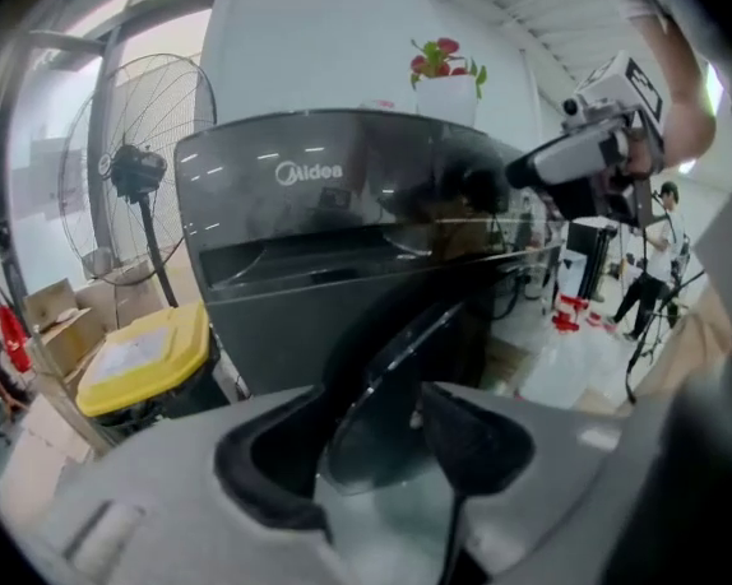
viewer distance to the surface at (x=204, y=356): 34.3 centimetres
the surface at (x=304, y=357) distance from lens: 17.5 centimetres
the surface at (x=212, y=282) or the surface at (x=471, y=228) farther away: the surface at (x=471, y=228)
Euclidean distance the surface at (x=212, y=282) to the surface at (x=254, y=391): 12.3 centimetres
the surface at (x=254, y=391) z distance from camera: 17.5 centimetres
3D distance between the surface at (x=309, y=181) and the surface at (x=304, y=357): 15.2 centimetres
